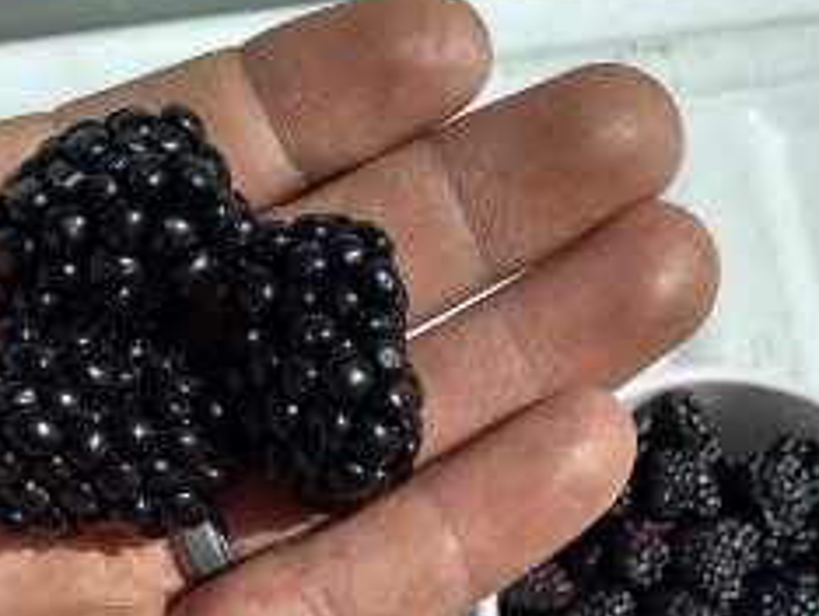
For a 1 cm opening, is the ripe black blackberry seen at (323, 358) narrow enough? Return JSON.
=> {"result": false}
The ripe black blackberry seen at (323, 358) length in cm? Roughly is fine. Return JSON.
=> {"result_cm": 4}
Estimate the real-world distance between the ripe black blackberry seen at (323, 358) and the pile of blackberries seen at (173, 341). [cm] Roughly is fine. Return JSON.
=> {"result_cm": 3}
